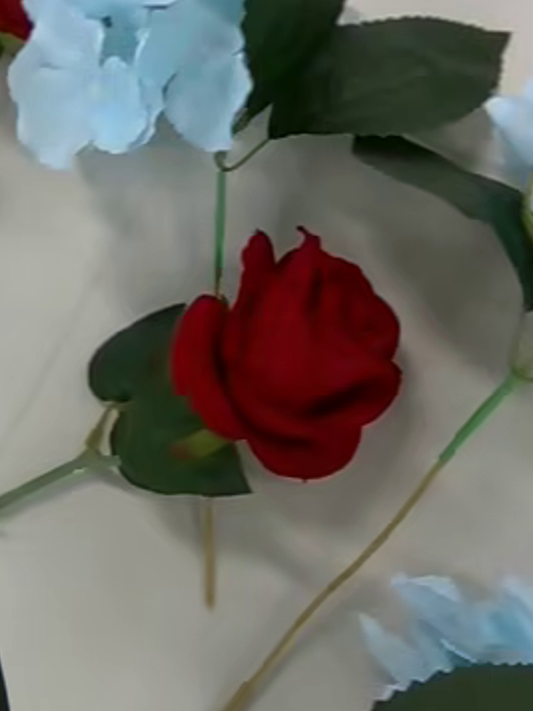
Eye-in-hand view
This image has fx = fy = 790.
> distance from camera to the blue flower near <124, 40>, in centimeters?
26.3 cm
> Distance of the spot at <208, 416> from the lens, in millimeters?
281 mm
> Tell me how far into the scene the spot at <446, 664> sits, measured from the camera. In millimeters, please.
268 mm
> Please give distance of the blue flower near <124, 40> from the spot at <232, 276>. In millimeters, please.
122 mm
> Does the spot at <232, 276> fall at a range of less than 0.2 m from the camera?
no
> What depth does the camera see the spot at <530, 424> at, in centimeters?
31.4 cm
